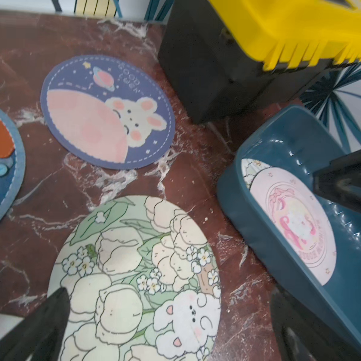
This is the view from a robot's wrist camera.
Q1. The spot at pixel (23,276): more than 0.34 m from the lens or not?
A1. no

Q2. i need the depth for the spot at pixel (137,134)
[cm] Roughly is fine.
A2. 27 cm

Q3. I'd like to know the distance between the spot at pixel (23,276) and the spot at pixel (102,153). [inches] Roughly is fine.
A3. 5 in

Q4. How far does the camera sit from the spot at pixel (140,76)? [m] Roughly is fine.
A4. 0.32 m

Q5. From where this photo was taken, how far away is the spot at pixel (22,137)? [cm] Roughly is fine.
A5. 21 cm

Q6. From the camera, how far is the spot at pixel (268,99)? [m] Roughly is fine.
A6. 0.40 m

